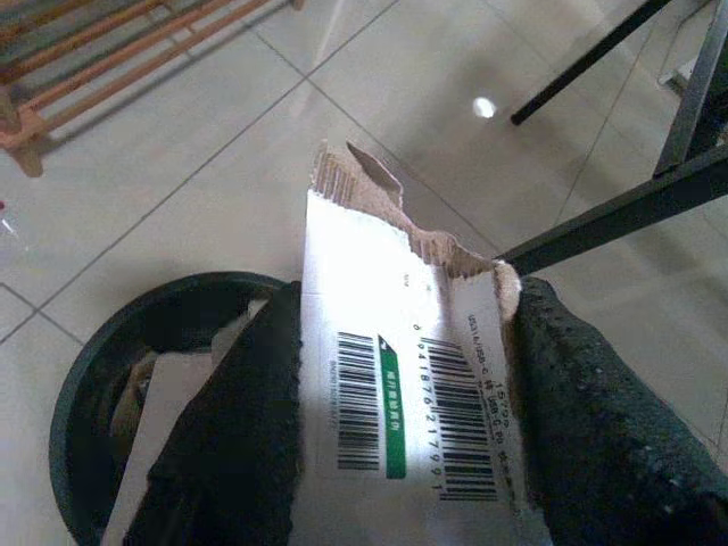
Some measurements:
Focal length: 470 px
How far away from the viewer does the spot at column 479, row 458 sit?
About 8.2 centimeters.

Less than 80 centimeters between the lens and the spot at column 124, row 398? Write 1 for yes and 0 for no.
1

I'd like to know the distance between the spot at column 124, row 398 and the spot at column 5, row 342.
They're about 16.6 centimeters apart.

